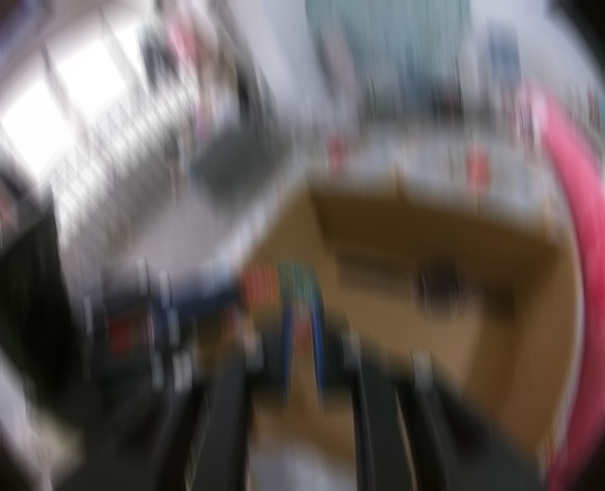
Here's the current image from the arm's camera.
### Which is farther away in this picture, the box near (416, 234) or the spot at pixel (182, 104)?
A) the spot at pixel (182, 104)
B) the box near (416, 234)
A) the spot at pixel (182, 104)

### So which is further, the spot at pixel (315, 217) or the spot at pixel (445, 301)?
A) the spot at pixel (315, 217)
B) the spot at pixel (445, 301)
A) the spot at pixel (315, 217)

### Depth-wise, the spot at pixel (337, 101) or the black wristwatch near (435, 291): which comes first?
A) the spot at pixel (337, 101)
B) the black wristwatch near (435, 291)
B) the black wristwatch near (435, 291)

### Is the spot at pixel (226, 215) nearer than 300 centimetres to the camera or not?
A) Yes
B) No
A) Yes

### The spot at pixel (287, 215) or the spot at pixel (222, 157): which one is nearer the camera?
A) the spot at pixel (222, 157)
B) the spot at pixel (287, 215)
B) the spot at pixel (287, 215)

